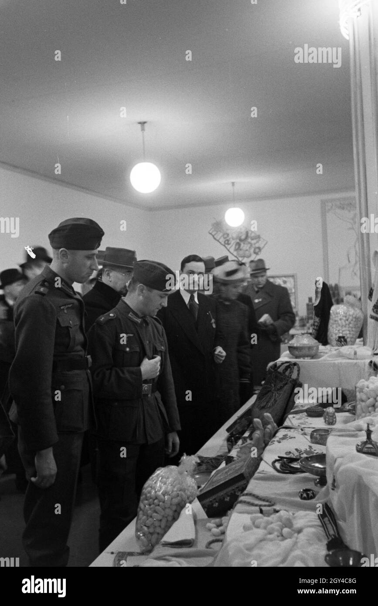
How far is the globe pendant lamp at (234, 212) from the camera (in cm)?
349.4
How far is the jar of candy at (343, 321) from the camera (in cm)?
210.4
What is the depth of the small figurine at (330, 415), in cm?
153.3
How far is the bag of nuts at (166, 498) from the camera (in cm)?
117.6
